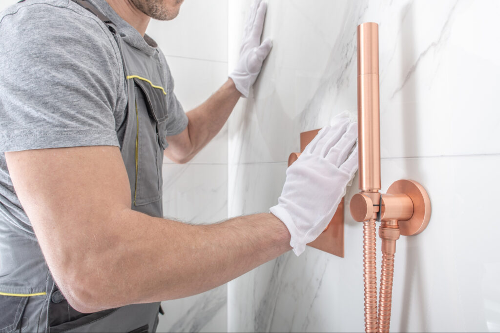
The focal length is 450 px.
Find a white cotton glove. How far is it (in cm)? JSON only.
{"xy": [317, 183], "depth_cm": 57.2}
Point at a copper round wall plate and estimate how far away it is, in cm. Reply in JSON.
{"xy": [417, 205], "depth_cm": 50.6}
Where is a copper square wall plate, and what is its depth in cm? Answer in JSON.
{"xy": [336, 223], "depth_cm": 65.0}
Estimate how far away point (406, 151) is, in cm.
52.9
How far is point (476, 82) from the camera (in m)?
0.45
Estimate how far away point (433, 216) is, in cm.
49.8
